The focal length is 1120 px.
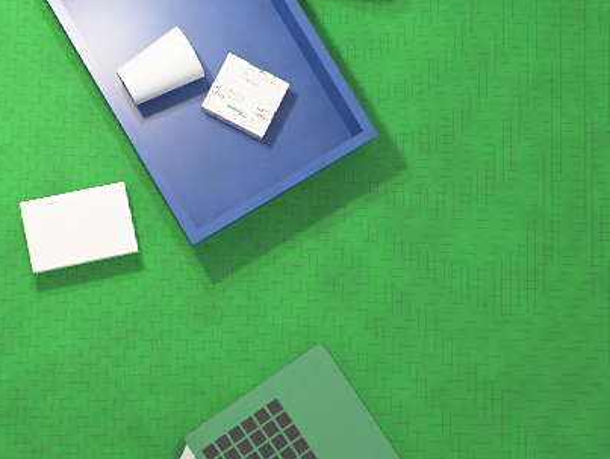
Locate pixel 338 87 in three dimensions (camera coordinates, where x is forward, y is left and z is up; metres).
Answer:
(1.352, -0.040, 0.172)

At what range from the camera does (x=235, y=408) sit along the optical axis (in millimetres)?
1378

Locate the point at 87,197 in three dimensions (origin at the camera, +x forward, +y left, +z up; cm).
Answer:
(134.7, 26.4, 3.8)

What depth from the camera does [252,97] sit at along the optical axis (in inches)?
54.44

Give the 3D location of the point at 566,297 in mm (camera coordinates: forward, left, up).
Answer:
(1444, -333, -86)

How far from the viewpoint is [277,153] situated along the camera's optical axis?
1.41m

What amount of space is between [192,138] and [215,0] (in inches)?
7.07

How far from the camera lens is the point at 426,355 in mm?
1420

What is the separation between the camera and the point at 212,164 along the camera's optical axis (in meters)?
1.40

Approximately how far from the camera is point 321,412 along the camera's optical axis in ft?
4.56

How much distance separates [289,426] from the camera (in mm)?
1384

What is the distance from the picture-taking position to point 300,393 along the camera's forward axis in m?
1.39

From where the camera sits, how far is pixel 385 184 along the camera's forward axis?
1.43m
